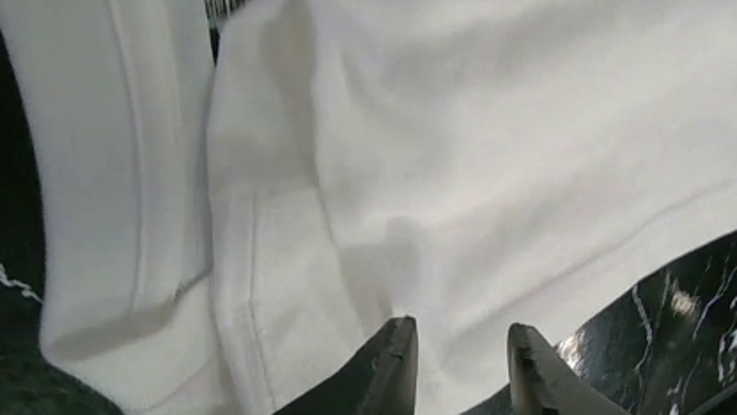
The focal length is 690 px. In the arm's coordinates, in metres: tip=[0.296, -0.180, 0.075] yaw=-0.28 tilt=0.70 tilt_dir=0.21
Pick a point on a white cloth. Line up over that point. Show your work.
White cloth: at (521, 68)
Where the gripper would land: (336, 226)
Gap right in the image ≈ 0.058 m
Gap up in the image ≈ 0.036 m
Image right, in the arm's axes = (cos(yaw), sin(yaw)) = (cos(-0.28), sin(-0.28)) = (0.961, -0.276)
Image up, in the arm's axes = (-sin(yaw), cos(yaw)) = (0.276, 0.961)
Move = gap right × image right + gap up × image up = 0.058 × (0.961, -0.276) + 0.036 × (0.276, 0.961) = (0.066, 0.019) m
Target = tip + move = (0.296, -0.180) + (0.066, 0.019) = (0.362, -0.161) m
Distance to move = √(0.066² + 0.019²) = 0.069 m
Already lined up (within 0.02 m)? 0.069 ≥ 0.02, so no
